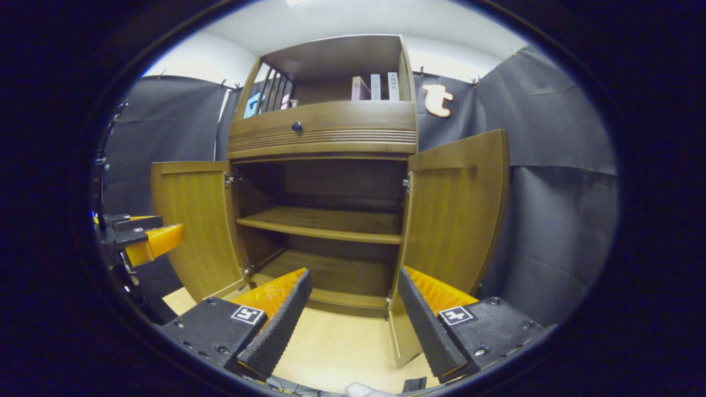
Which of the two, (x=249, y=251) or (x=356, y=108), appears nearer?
(x=356, y=108)

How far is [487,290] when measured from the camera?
0.66m

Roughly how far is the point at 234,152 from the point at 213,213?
21.9 cm

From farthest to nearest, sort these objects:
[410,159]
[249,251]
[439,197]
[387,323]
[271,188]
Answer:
[271,188]
[249,251]
[387,323]
[410,159]
[439,197]

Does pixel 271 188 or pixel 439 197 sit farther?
pixel 271 188

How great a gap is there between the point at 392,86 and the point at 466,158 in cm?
57.3

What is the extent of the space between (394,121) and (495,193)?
0.31 meters

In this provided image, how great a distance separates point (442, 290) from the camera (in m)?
0.10

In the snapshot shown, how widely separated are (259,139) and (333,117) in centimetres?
22.0

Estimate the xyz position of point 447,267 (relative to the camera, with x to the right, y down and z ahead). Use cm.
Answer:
(11.1, 8.8, 17.6)

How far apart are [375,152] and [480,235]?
0.973 feet

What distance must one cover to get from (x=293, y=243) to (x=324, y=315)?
0.44m

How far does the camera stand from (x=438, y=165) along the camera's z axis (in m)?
0.21

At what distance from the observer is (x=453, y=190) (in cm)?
18.2

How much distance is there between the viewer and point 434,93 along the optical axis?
76.0 cm

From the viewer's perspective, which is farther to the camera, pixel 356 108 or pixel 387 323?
pixel 387 323

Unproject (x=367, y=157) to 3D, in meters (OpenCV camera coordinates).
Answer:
(0.030, -0.115, 0.378)

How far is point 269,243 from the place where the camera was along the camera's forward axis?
689 mm

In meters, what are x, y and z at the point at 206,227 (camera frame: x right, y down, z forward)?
(-0.435, 0.084, 0.373)

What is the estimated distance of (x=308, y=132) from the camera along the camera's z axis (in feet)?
1.25

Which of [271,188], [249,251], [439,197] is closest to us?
[439,197]

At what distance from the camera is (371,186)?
71.2 centimetres

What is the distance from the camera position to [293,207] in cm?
68.9
